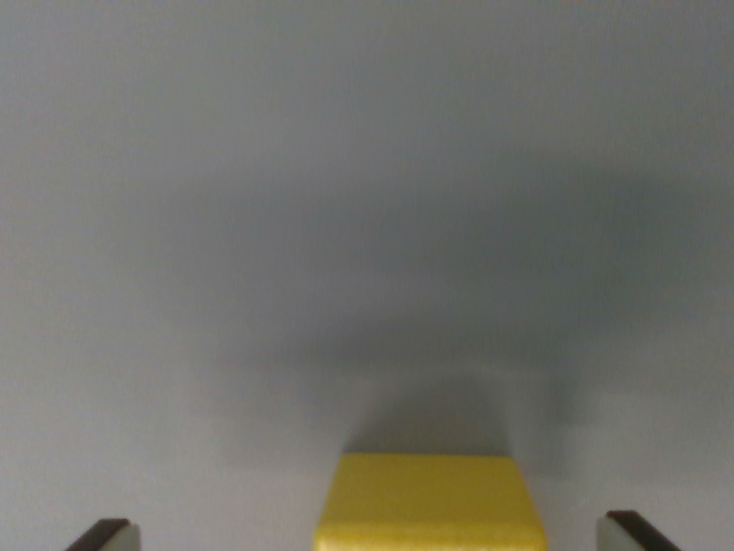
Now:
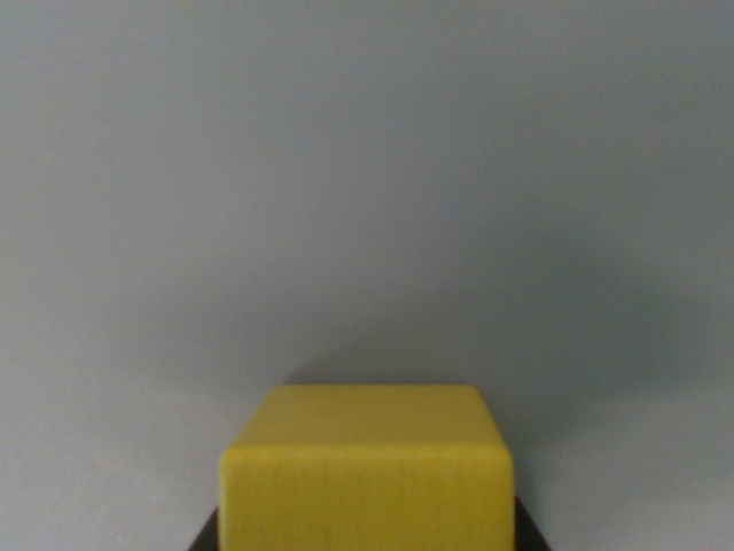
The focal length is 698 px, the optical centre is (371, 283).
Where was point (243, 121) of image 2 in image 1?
[300, 238]
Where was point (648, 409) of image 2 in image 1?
[641, 476]
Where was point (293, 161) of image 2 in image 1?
[340, 270]
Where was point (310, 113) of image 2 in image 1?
[355, 231]
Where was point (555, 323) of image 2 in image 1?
[562, 404]
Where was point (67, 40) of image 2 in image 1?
[153, 173]
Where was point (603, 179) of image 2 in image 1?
[600, 286]
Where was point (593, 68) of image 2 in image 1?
[590, 196]
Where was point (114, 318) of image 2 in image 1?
[190, 401]
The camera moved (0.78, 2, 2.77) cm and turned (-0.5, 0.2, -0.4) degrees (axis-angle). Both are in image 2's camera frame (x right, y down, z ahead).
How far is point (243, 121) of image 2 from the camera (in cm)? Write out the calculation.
Same point in image 1: (300, 238)
Lens distortion: small
Corrected for the turn = (300, 238) rotated by (0.5, -0.2, 0.4) degrees = (298, 231)
Parallax in y = 231 - 121 = 110 px
Pixels from centre = 231 - 283 = -52 px
Depth = (focal length * move down - pixels from centre * move ahead) / parallax = (698 * 2 - (-52) * 2.77) / 110 = (1396 - (-144.04)) / 110 = 1540.04 / 110 = 14.0 cm
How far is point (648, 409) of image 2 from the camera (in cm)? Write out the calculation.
Same point in image 1: (641, 476)
Lens distortion: small
Corrected for the turn = (641, 476) rotated by (0.5, -0.2, 0.4) degrees = (636, 471)
Parallax in y = 471 - 409 = 62 px
Pixels from centre = 471 - 283 = 188 px
Depth = (focal length * move down - pixels from centre * move ahead) / parallax = (698 * 2 - 188 * 2.77) / 62 = (1396 - 520.76) / 62 = 875.24 / 62 = 14.1 cm
